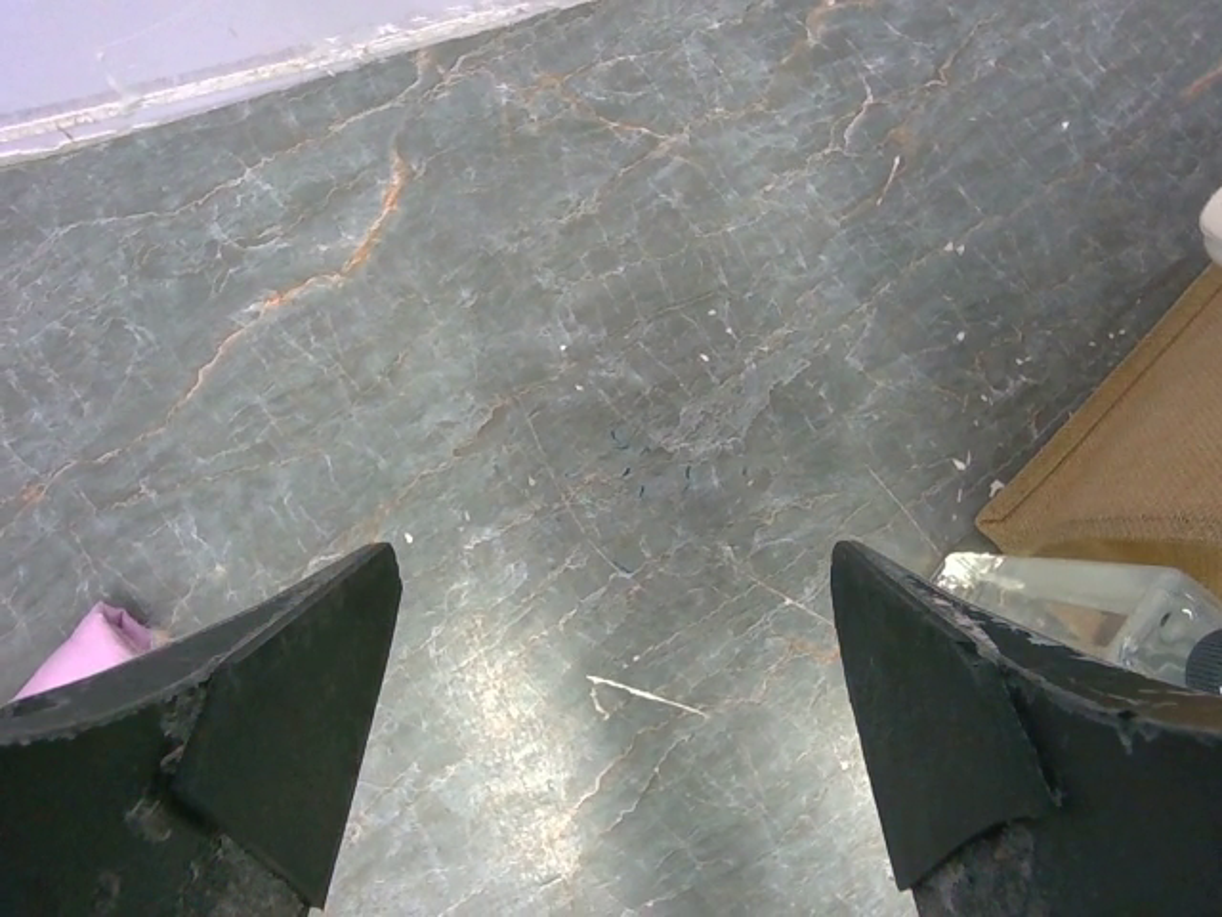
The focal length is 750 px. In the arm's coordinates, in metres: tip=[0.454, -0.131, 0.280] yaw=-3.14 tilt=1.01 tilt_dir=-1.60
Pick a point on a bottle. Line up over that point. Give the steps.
Bottle: pixel (1142, 619)
Spot straight below the gripper: (593, 555)
Gap right in the image ≈ 0.191 m
Gap up in the image ≈ -0.023 m
Image right, in the arm's axes = (cos(yaw), sin(yaw)) = (cos(-3.14), sin(-3.14)) = (-1.000, -0.002)
Image up, in the arm's axes = (-sin(yaw), cos(yaw)) = (0.002, -1.000)
Move = gap right * image right + gap up * image up = 0.191 * (-1.000, -0.002) + (-0.023) * (0.002, -1.000) = (-0.191, 0.023) m
Target = tip + move = (0.454, -0.131) + (-0.191, 0.023) = (0.263, -0.108) m
Distance to move = sqrt((-0.191)^2 + 0.023^2) = 0.192 m
Lined up to begin with (within 0.02 m)? 0.192 >= 0.02, so no
